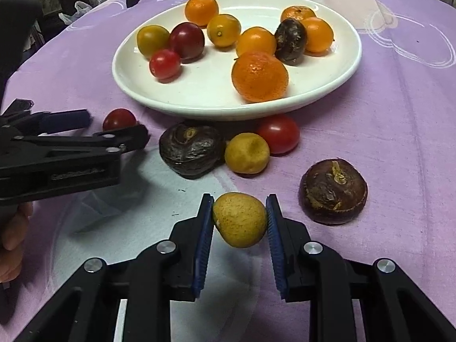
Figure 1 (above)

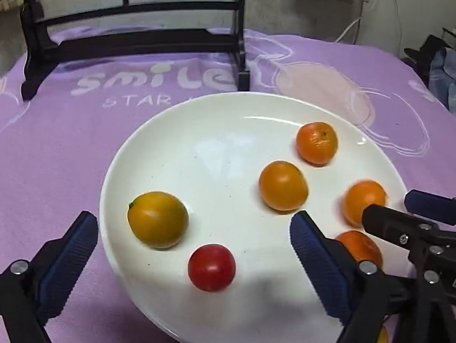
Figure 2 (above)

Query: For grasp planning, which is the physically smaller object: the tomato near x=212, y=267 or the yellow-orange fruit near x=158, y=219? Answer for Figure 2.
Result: the tomato
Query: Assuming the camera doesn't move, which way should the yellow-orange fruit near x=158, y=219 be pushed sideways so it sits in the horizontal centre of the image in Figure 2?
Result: right
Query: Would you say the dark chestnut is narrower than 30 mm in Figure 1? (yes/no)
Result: no
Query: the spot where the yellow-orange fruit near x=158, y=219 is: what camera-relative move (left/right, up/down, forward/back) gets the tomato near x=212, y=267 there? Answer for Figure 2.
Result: left: 33 mm; up: 24 mm; forward: 18 mm
